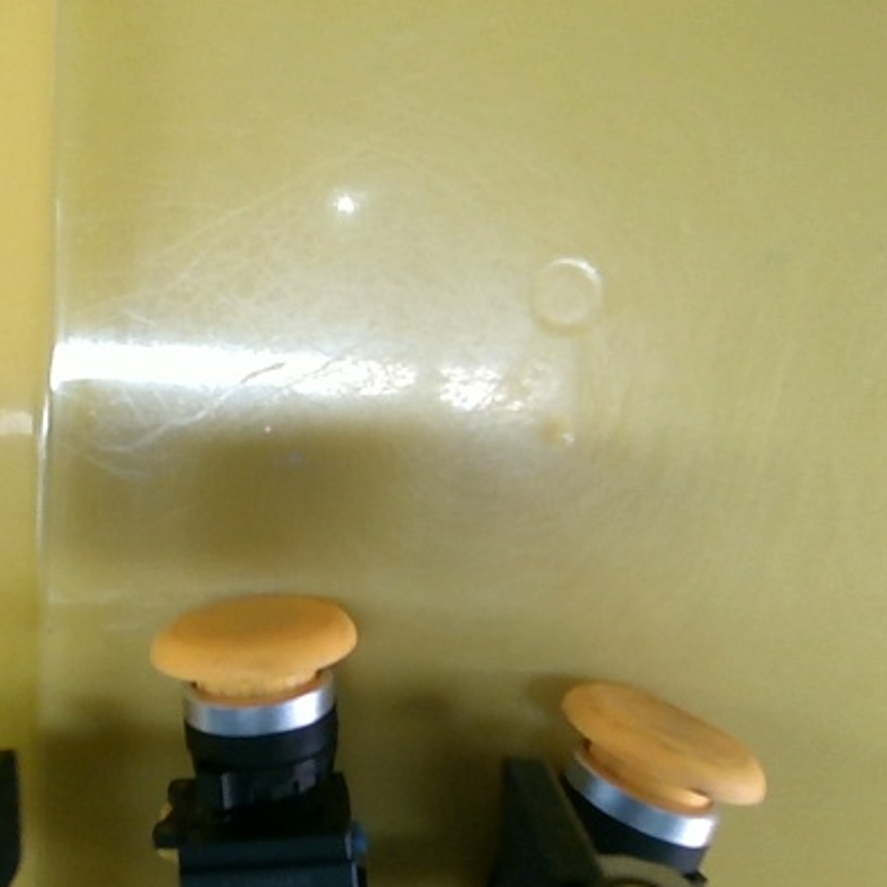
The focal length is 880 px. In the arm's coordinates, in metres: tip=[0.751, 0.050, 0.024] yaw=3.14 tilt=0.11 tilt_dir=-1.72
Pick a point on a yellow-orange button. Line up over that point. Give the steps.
Yellow-orange button: pixel (257, 770)
Going straight down, the gripper lands at: (267, 783)
Gap right in the picture ≈ -0.002 m
Gap up in the picture ≈ 0.004 m
Picture right, in the arm's axes = (cos(yaw), sin(yaw)) = (cos(3.14), sin(3.14)) = (-1.000, 0.002)
Picture up, in the arm's axes = (-sin(yaw), cos(yaw)) = (-0.002, -1.000)
Move = gap right × picture right + gap up × picture up = -0.002 × (-1.000, 0.002) + 0.004 × (-0.002, -1.000) = (0.002, -0.004) m
New position = tip + move = (0.751, 0.050) + (0.002, -0.004) = (0.753, 0.046) m
Length of the move = √(0.002² + (-0.004)²) = 0.004 m
Already lined up (within 0.02 m)? 0.004 < 0.02, so yes
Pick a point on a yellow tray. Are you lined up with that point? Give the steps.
Yellow tray: pixel (502, 259)
Going straight down, the gripper lands at: (267, 783)
Gap right in the picture ≈ 0.050 m
Gap up in the picture ≈ 0.102 m
Picture right, in the arm's axes = (cos(yaw), sin(yaw)) = (cos(3.14), sin(3.14)) = (-1.000, 0.002)
Picture up, in the arm's axes = (-sin(yaw), cos(yaw)) = (-0.002, -1.000)
Move = gap right × picture right + gap up × picture up = 0.050 × (-1.000, 0.002) + 0.102 × (-0.002, -1.000) = (-0.050, -0.102) m
New position = tip + move = (0.751, 0.050) + (-0.050, -0.102) = (0.701, -0.052) m
Length of the move = √((-0.050)² + (-0.102)²) = 0.114 m
Lined up (within 0.02 m)? 0.114 ≥ 0.02, so no
